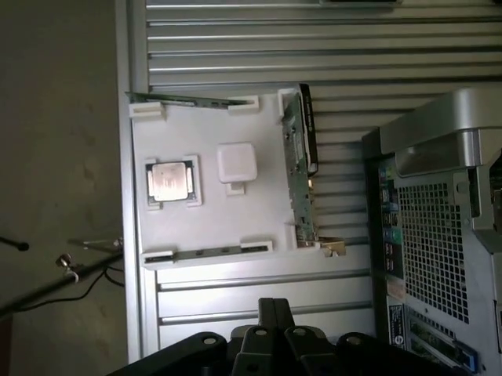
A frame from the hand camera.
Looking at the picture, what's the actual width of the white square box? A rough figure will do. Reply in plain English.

The physical width of the white square box comes out to 3 centimeters.

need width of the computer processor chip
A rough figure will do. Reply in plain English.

To grasp the computer processor chip, the gripper must open about 5 centimeters.

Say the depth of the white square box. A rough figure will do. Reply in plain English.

Measured from the camera, the white square box is 22 centimeters away.

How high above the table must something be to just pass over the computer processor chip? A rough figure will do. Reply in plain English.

The top of the computer processor chip is 2 centimeters above the table.

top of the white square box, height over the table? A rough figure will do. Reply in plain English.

Measured up from the table, the highest point of the white square box is at 15 centimeters.

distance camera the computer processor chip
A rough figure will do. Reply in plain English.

The computer processor chip lies at roughly 35 centimeters from the camera.

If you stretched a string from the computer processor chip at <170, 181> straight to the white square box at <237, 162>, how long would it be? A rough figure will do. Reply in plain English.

The 3D distance between the computer processor chip at <170, 181> and the white square box at <237, 162> comes to 15 centimeters.

